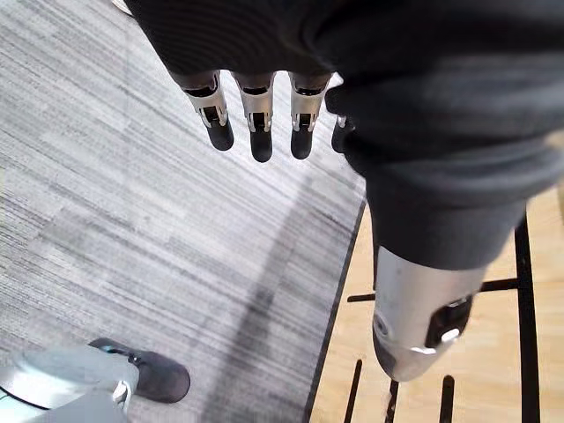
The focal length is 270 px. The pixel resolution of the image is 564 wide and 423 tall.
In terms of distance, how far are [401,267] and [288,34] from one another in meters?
0.064

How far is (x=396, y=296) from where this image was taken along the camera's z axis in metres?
0.079

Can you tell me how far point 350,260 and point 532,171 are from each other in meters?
0.703

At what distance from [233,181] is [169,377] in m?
0.438

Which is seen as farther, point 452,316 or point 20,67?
point 20,67

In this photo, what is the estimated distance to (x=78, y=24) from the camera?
0.669 metres

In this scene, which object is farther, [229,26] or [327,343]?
[327,343]

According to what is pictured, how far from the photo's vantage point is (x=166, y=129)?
2.156ft

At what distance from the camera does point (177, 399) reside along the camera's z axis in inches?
18.77

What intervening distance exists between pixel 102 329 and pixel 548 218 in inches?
27.95

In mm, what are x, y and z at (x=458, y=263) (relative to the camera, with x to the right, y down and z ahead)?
(41, 11, 64)

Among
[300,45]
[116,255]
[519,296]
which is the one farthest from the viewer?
[116,255]

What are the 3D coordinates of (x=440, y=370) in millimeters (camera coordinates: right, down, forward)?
(207, 207, 362)

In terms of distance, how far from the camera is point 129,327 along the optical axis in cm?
48.3

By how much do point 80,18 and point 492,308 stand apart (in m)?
1.083

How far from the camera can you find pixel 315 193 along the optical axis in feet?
2.565

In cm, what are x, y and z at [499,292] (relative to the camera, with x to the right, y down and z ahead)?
(28.1, 9.8, 35.4)

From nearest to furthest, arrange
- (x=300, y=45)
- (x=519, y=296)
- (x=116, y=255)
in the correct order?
(x=300, y=45), (x=519, y=296), (x=116, y=255)

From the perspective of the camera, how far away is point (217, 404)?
0.499m

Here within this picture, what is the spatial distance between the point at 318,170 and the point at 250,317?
0.479m

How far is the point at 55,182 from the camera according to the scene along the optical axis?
0.517m

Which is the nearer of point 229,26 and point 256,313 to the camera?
point 229,26

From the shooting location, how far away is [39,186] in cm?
50.3
